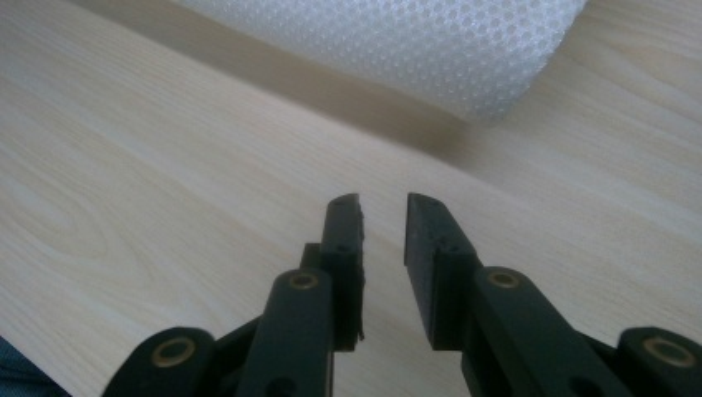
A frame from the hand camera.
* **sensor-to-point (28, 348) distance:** 174 mm
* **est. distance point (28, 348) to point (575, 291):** 249 mm
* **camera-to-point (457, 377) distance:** 143 mm
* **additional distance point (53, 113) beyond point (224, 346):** 131 mm
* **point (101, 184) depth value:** 181 mm
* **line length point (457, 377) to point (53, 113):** 240 mm
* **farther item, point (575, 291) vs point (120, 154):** Point (120, 154)
